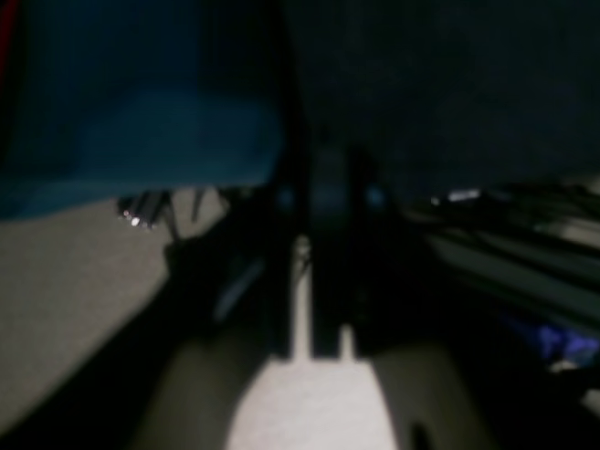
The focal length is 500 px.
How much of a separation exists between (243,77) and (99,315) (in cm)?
86.9

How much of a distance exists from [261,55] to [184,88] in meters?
0.027

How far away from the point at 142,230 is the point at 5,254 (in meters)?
0.220

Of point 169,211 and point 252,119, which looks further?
point 169,211

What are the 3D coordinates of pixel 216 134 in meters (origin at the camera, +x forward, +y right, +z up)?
(0.156, -0.026, 0.028)

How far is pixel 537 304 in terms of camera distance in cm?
41.1

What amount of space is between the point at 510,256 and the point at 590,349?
9.8cm

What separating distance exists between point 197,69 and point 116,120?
28 millimetres

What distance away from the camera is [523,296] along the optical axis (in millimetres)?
423

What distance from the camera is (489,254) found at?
17.96 inches

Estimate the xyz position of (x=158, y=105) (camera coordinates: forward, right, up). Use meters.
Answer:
(0.146, -0.041, 0.035)

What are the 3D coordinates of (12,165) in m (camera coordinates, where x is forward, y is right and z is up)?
(0.132, -0.075, 0.015)

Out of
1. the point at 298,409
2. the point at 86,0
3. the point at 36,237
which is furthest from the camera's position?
the point at 298,409

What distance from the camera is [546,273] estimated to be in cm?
40.8

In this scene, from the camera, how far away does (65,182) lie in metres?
0.140

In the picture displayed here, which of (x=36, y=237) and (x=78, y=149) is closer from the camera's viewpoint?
(x=78, y=149)

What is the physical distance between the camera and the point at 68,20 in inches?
5.14

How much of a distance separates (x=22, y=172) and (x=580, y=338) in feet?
1.327

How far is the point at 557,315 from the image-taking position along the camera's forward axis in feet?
1.300

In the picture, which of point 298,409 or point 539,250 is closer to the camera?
point 539,250

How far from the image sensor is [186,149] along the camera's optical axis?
153 mm

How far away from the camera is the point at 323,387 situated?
3.901 ft

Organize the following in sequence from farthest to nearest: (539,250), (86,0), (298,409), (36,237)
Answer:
(298,409)
(36,237)
(539,250)
(86,0)
